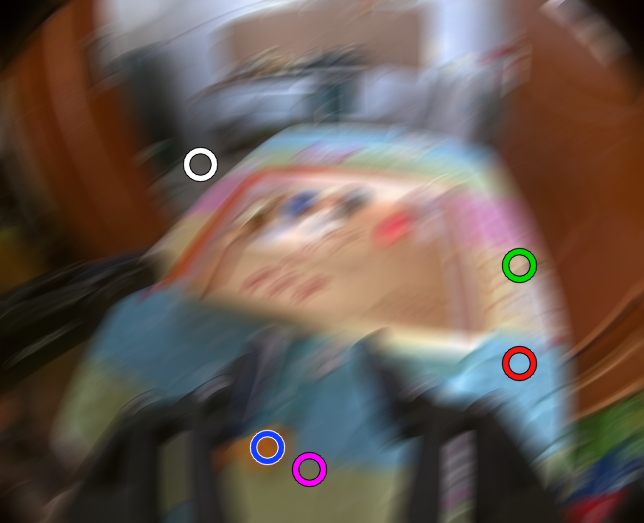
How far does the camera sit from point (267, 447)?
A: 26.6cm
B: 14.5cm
B
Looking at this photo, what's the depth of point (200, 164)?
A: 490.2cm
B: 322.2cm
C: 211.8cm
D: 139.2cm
C
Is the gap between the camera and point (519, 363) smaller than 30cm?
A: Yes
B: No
A
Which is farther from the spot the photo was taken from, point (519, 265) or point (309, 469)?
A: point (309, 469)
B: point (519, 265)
B
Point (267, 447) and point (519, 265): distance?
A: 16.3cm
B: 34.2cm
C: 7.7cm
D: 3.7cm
B
